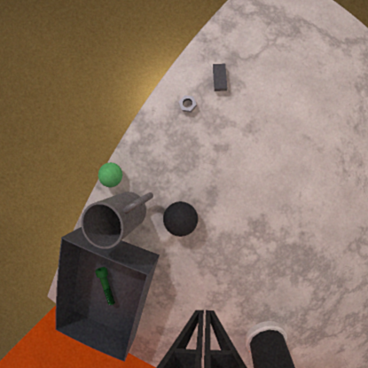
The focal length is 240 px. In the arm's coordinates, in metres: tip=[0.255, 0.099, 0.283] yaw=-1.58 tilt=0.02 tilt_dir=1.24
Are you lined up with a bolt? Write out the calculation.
Bolt: at (105, 284)
Spot straight below the gripper: (210, 202)
Offset right in the image ~ -0.198 m
Offset up in the image ~ -0.163 m
Image right, in the arm's axes = (cos(yaw), sin(yaw)) = (cos(-1.58), sin(-1.58)) = (-0.009, -1.000)
Image up, in the arm's axes = (-sin(yaw), cos(yaw)) = (1.000, -0.009)
Move = offset right * image right + offset up * image up = -0.198 * (-0.009, -1.000) + (-0.163) * (1.000, -0.009) = (-0.161, 0.199) m
Goal = tip + move = (0.255, 0.099) + (-0.161, 0.199) = (0.094, 0.298) m
Distance to move = sqrt((-0.161)**2 + 0.199**2) = 0.256 m
Lined up (within 0.02 m)? 0.256 >= 0.02, so no
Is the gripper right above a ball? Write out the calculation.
Ball: at (180, 219)
Spot straight below the gripper: (210, 202)
Offset right in the image ~ -0.044 m
Offset up in the image ~ -0.018 m
Image right, in the arm's axes = (cos(yaw), sin(yaw)) = (cos(-1.58), sin(-1.58)) = (-0.009, -1.000)
Image up, in the arm's axes = (-sin(yaw), cos(yaw)) = (1.000, -0.009)
Move = offset right * image right + offset up * image up = -0.044 * (-0.009, -1.000) + (-0.018) * (1.000, -0.009) = (-0.018, 0.044) m
Goal = tip + move = (0.255, 0.099) + (-0.018, 0.044) = (0.237, 0.143) m
Distance to move = sqrt((-0.018)**2 + 0.044**2) = 0.048 m
Lined up (within 0.02 m)? 0.048 >= 0.02, so no
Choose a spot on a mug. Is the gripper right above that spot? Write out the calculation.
Mug: at (107, 221)
Spot straight below the gripper: (210, 202)
Offset right in the image ~ -0.172 m
Offset up in the image ~ -0.033 m
Image right, in the arm's axes = (cos(yaw), sin(yaw)) = (cos(-1.58), sin(-1.58)) = (-0.009, -1.000)
Image up, in the arm's axes = (-sin(yaw), cos(yaw)) = (1.000, -0.009)
Move = offset right * image right + offset up * image up = -0.172 * (-0.009, -1.000) + (-0.033) * (1.000, -0.009) = (-0.031, 0.172) m
Goal = tip + move = (0.255, 0.099) + (-0.031, 0.172) = (0.224, 0.271) m
Distance to move = sqrt((-0.031)**2 + 0.172**2) = 0.175 m
Lined up (within 0.02 m)? 0.175 >= 0.02, so no
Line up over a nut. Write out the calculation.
Nut: at (184, 100)
Spot straight below the gripper: (210, 202)
Offset right in the image ~ -0.049 m
Offset up in the image ~ 0.172 m
Image right, in the arm's axes = (cos(yaw), sin(yaw)) = (cos(-1.58), sin(-1.58)) = (-0.009, -1.000)
Image up, in the arm's axes = (-sin(yaw), cos(yaw)) = (1.000, -0.009)
Move = offset right * image right + offset up * image up = -0.049 * (-0.009, -1.000) + 0.172 * (1.000, -0.009) = (0.172, 0.047) m
Goal = tip + move = (0.255, 0.099) + (0.172, 0.047) = (0.427, 0.146) m
Distance to move = sqrt(0.172**2 + 0.047**2) = 0.178 m
Lined up before the move (within 0.02 m)? 0.178 >= 0.02, so no
